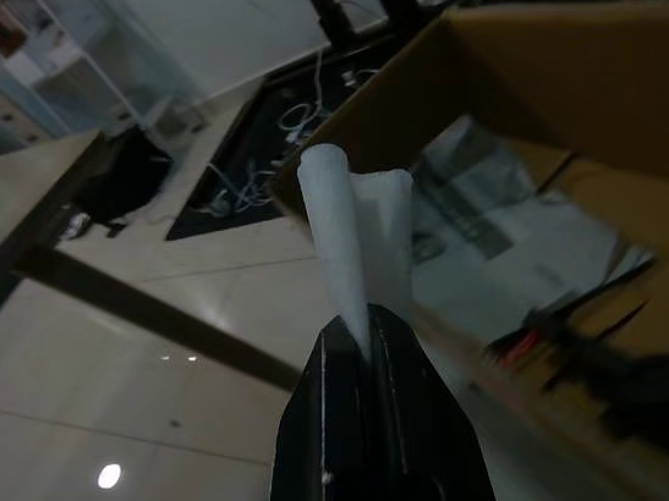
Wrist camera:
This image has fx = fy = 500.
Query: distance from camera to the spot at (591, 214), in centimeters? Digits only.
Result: 39.7
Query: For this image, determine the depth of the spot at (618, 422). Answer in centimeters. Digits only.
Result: 28.4
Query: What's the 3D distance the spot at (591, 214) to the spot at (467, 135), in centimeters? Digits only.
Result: 13.5
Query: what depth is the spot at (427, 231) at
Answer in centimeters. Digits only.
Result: 47.5
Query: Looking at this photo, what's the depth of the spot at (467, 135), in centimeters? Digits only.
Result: 47.2
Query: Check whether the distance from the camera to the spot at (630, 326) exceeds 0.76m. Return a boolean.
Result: False
